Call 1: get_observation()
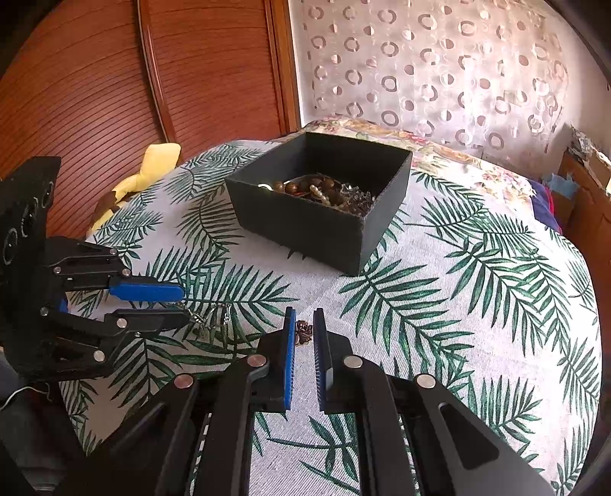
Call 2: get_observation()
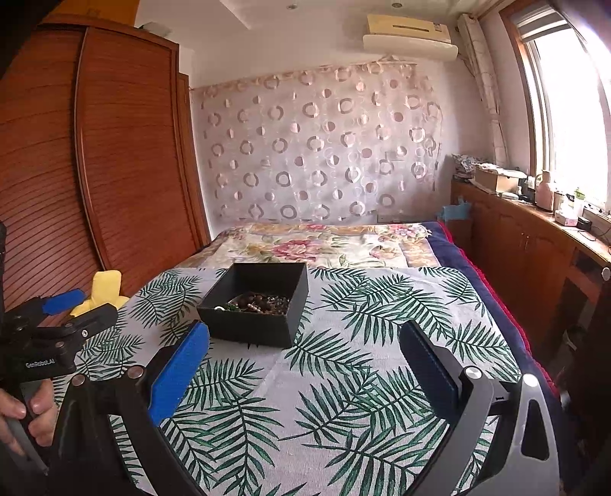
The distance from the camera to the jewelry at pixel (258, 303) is 335 mm.
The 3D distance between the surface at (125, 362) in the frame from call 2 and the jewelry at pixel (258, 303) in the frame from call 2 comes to 237 mm.
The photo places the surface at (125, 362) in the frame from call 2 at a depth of 252 mm.
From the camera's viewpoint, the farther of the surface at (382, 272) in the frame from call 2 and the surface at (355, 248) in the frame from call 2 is the surface at (355, 248) in the frame from call 2.
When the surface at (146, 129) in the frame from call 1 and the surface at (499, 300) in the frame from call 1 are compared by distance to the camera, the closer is the surface at (499, 300) in the frame from call 1.
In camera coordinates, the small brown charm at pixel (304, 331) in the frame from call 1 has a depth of 146 mm.
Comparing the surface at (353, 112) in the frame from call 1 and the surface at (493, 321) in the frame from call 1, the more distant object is the surface at (353, 112) in the frame from call 1.
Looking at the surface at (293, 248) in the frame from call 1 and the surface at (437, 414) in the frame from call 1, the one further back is the surface at (293, 248) in the frame from call 1.
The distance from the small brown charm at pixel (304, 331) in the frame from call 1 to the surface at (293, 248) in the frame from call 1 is 75 mm.
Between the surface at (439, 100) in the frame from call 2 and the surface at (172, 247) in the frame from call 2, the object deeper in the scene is the surface at (439, 100) in the frame from call 2.
